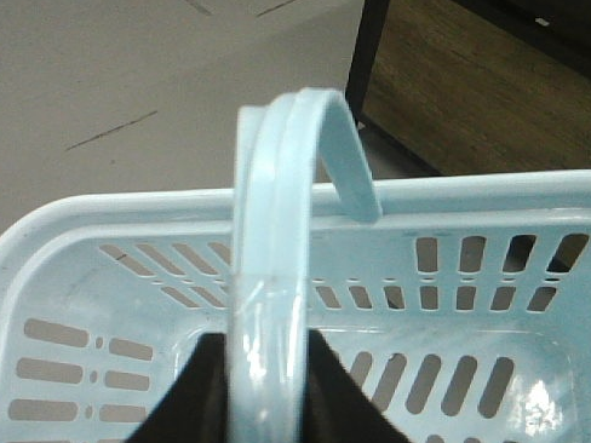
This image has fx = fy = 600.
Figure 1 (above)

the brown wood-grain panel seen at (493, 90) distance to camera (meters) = 1.270
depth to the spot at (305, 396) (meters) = 0.099
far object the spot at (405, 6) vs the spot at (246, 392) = spot at (405, 6)
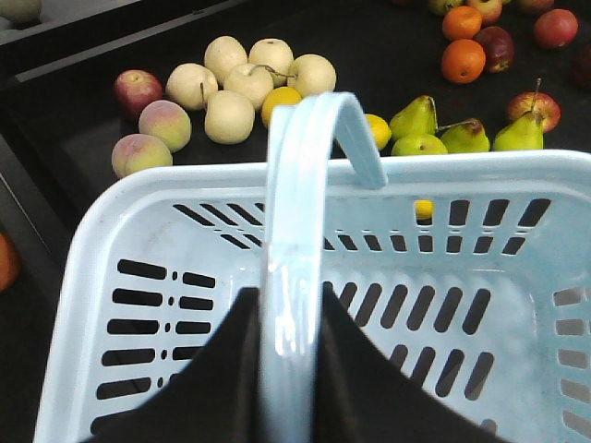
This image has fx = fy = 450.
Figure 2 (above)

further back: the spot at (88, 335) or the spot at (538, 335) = spot at (538, 335)
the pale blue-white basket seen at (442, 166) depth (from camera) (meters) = 0.203
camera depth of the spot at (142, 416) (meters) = 0.067
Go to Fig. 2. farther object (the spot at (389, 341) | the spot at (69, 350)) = spot at (389, 341)
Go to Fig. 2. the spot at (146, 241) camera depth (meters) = 0.274
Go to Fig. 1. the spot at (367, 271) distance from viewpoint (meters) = 0.278
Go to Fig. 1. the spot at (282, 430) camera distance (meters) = 0.095
